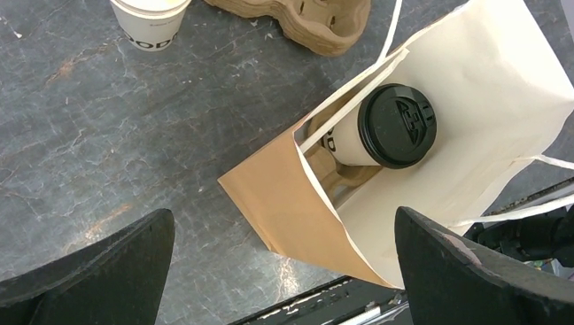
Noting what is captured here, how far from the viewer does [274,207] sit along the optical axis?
32.9 centimetres

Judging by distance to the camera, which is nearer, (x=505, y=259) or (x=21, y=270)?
(x=505, y=259)

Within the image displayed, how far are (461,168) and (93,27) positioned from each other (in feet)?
1.377

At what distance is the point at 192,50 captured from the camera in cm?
47.4

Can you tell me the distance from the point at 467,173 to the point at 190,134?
30.5 cm

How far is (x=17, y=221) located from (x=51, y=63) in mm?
174

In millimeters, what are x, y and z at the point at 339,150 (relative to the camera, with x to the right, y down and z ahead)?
(62, -13, 452)

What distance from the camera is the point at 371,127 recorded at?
0.382 m

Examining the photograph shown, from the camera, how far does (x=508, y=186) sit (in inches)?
24.21

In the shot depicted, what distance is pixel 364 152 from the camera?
15.66 inches

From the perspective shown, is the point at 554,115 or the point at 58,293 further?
the point at 554,115

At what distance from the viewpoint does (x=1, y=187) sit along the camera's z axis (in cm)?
39.0

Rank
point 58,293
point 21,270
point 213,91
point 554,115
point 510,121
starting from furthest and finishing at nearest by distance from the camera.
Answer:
point 213,91 > point 21,270 > point 510,121 > point 554,115 > point 58,293

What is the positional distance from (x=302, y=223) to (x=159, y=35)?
10.29 inches

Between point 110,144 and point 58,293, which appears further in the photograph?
point 110,144

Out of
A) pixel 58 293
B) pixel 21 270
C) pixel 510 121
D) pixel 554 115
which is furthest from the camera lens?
pixel 21 270

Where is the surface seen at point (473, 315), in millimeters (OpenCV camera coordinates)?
(42, 35, 86)

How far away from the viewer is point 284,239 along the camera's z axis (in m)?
0.372

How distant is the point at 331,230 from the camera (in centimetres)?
24.2

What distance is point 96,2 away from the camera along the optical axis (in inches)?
17.49

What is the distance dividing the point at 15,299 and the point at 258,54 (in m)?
0.464

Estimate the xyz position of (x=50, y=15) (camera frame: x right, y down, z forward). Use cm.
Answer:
(-26.5, -16.4, 42.7)

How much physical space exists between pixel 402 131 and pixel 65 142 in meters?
0.360
